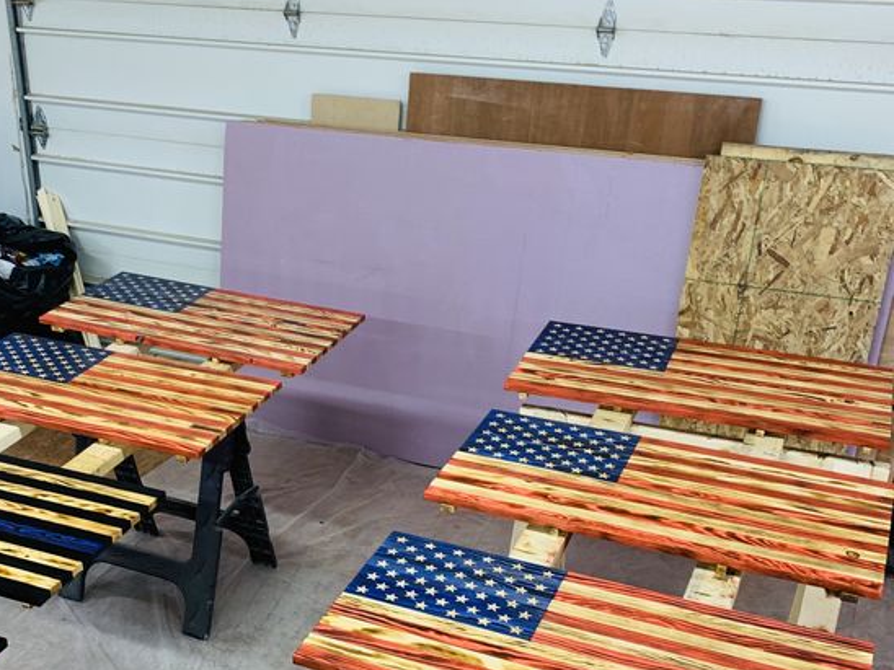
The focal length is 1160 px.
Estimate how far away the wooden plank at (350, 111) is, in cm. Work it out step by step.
Opposite edges: (309, 110), (402, 118)
Physical size ~ 38.4 cm
Size in the image = sqrt((402 - 309)**2 + (118 - 110)**2) = 93 px
Depth = focal length * physical size / size in the image = 1160 * 38.4 / 93 = 479.0 cm
